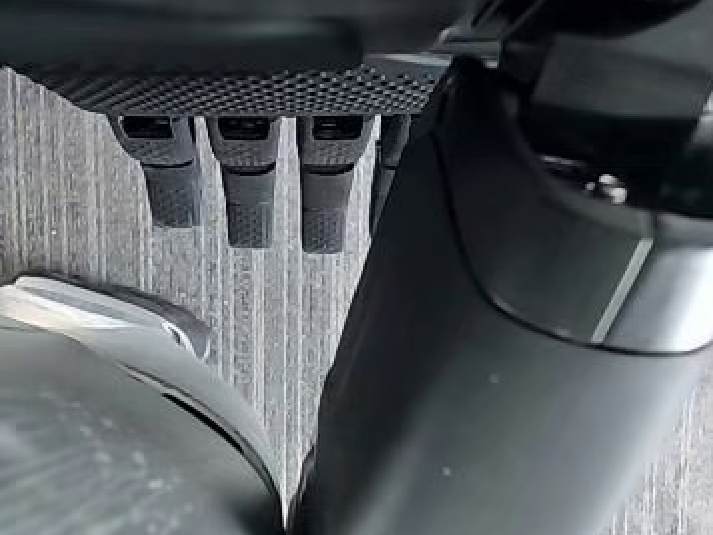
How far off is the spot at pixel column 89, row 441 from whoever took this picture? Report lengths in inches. about 4in
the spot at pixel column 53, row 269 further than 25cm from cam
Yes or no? yes
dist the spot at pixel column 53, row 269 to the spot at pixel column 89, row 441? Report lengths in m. about 0.56m
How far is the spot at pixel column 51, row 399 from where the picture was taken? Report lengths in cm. about 9cm
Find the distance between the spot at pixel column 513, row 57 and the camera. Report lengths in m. about 0.06m
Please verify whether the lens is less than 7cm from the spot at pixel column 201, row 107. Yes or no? no
